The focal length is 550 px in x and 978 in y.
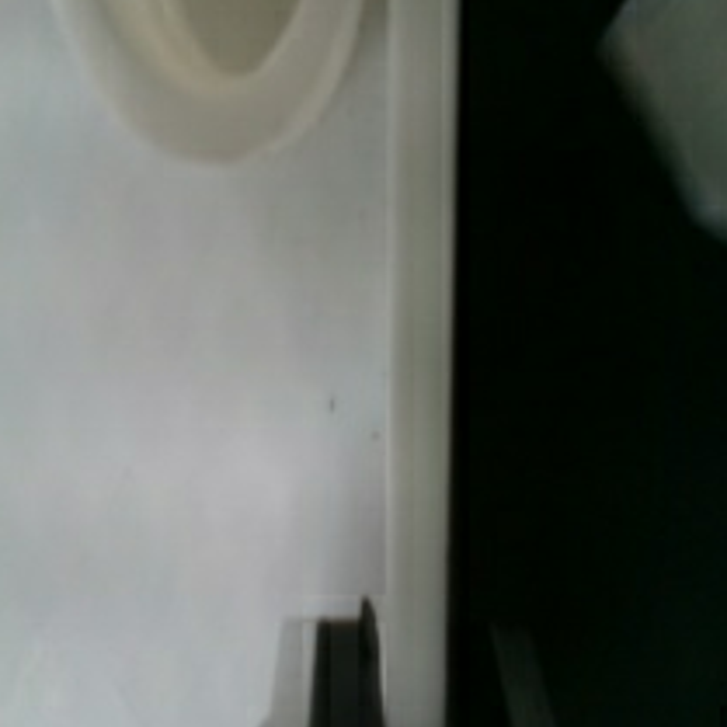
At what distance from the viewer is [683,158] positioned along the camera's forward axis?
0.398 ft

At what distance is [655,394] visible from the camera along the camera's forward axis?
0.427 feet

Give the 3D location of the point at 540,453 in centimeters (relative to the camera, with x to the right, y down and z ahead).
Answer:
(4.4, 1.3, 13.5)

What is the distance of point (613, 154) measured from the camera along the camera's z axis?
12.3 cm

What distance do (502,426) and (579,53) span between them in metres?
0.050

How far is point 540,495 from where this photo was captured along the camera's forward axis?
137mm

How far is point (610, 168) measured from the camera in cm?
12.4

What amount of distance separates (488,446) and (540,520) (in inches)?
0.69

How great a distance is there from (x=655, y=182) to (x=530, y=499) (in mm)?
50

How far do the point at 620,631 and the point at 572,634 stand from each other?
0.012 m

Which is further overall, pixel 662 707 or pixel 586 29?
pixel 662 707

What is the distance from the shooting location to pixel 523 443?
0.135 meters

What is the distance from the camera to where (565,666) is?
5.59 inches

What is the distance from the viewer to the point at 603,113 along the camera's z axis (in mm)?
122

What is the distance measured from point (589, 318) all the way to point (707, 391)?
0.029m

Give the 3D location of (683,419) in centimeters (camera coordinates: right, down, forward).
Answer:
(7.6, 0.7, 13.0)

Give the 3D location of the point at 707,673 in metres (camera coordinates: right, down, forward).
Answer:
(0.087, 0.044, 0.138)

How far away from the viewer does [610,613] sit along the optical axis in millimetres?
139

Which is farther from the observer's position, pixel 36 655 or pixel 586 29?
pixel 36 655
